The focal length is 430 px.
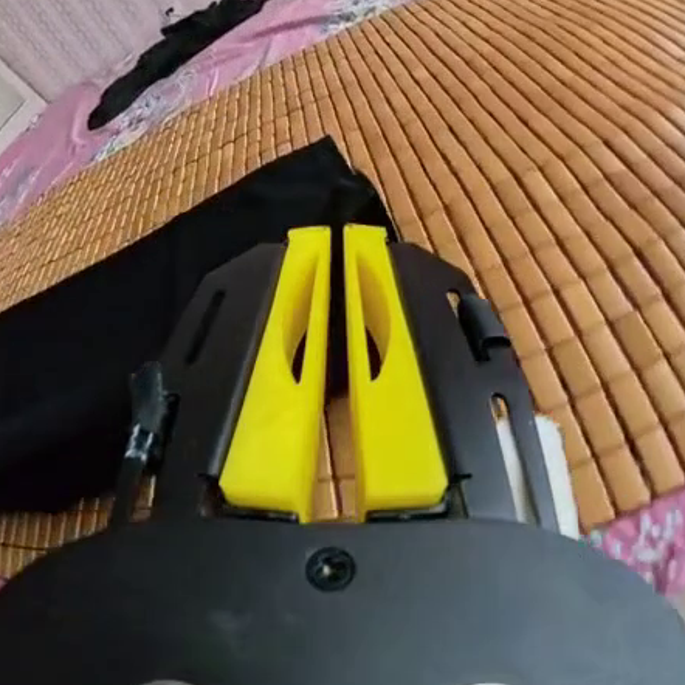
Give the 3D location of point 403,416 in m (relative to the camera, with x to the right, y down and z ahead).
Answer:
(0.010, 0.013, 0.074)

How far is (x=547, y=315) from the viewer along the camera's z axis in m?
0.294

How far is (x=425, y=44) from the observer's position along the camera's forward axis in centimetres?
53.0

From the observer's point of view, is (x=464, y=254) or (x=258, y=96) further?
(x=258, y=96)

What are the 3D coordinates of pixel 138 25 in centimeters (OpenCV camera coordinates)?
(-90.3, -131.1, 140.2)

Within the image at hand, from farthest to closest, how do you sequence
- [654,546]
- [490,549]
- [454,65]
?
[454,65] > [654,546] > [490,549]

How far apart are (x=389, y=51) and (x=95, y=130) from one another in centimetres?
86.8

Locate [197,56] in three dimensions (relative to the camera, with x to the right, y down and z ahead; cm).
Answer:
(-39.3, -73.6, 93.8)

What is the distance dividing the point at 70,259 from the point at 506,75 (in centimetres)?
72.0

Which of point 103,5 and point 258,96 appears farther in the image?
point 103,5

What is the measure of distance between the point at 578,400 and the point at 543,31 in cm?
48.4

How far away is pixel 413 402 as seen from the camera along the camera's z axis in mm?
75

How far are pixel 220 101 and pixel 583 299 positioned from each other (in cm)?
72.5

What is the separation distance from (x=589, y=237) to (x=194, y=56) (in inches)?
43.99

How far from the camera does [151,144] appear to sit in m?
0.752

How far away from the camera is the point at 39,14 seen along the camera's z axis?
124.8 cm

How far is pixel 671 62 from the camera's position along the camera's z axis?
1.079ft

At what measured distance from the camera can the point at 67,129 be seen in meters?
1.119

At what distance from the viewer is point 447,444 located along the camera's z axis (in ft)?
0.231

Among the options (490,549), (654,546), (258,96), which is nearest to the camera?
(490,549)

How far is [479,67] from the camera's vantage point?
45.2 centimetres

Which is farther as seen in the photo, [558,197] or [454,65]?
[454,65]

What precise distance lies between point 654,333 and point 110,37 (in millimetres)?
2143
